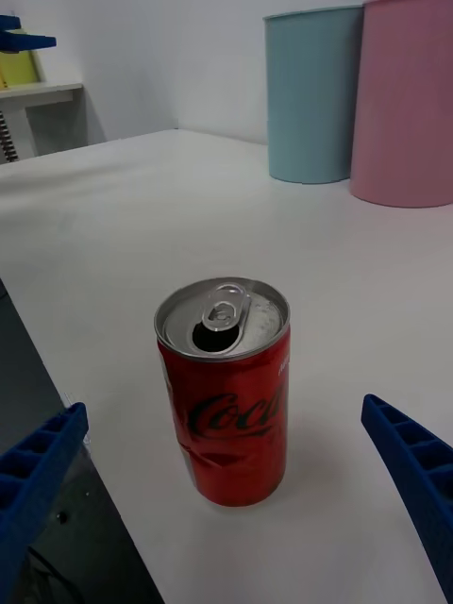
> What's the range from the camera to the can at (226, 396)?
5 inches
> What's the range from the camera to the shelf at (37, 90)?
58 inches
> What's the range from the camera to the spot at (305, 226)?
18 inches
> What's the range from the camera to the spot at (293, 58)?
20 inches
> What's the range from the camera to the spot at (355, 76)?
20 inches
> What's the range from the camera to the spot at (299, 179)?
23 inches
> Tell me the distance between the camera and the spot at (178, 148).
34 inches
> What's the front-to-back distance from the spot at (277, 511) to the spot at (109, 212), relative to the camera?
14 inches
